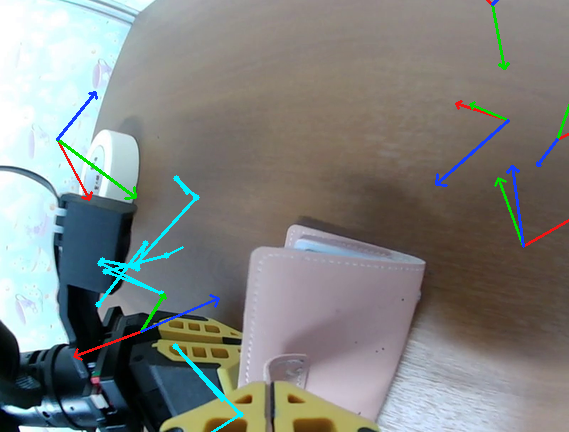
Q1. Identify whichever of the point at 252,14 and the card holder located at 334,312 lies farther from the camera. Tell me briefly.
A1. The point at 252,14, it's more distant.

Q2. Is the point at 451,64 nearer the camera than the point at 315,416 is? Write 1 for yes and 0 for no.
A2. 0

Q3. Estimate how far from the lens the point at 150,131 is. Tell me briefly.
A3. 27.7 centimeters or so.

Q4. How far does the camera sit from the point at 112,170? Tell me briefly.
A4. Looks like 26.1 centimeters.

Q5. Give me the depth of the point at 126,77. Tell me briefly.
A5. Depth: 34.3 centimeters.

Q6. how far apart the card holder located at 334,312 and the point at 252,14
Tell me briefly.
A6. Estimated: 24.9 centimeters.

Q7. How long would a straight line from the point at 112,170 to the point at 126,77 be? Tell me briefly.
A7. roughly 19.0 centimeters

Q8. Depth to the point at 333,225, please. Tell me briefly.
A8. Approximately 16.0 centimeters.

